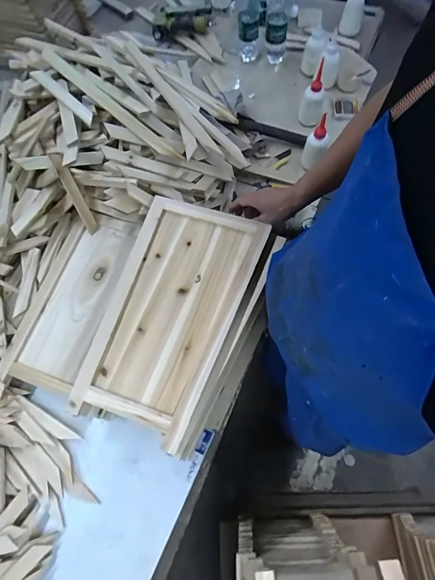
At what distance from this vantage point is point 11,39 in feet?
3.505

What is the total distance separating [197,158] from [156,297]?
0.364 m

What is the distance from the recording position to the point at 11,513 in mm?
645

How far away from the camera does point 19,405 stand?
723 mm

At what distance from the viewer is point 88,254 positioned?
0.837 metres

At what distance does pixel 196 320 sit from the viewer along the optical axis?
25.03 inches

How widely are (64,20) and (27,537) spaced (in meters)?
1.220

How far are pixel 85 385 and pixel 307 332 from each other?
0.402 metres

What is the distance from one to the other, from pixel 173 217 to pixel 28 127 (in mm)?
404

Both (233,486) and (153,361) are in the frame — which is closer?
(153,361)

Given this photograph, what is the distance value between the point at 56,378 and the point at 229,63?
3.306 feet

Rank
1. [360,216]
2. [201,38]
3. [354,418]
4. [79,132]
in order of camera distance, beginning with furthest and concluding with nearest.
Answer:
[201,38], [79,132], [354,418], [360,216]

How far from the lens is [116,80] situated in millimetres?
769

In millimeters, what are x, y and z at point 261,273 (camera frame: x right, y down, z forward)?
(85, -33, 674)

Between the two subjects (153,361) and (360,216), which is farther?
(153,361)

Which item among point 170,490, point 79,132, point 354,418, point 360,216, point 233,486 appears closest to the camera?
point 360,216

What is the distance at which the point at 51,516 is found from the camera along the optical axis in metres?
0.662

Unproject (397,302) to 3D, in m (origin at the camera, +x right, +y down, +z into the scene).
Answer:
(0.147, 0.010, 0.283)

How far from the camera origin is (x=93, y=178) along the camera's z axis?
0.805 metres

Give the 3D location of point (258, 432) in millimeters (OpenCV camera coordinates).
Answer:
(149, 515, 1255)

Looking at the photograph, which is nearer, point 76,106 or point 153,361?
point 153,361

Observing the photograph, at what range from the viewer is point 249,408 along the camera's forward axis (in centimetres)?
123.5

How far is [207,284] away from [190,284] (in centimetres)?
3.3
